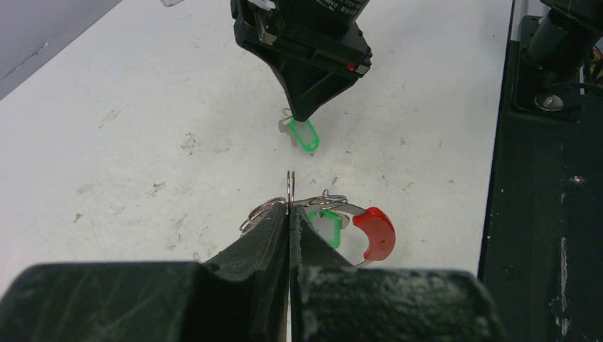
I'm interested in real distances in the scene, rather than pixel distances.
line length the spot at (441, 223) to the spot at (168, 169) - 31.9 centimeters
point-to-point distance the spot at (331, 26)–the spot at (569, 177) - 30.4 centimeters
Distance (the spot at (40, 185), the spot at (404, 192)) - 44.4 centimeters
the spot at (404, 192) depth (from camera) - 33.1 centimeters
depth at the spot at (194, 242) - 32.4 centimeters
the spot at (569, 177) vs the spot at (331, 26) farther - the spot at (569, 177)
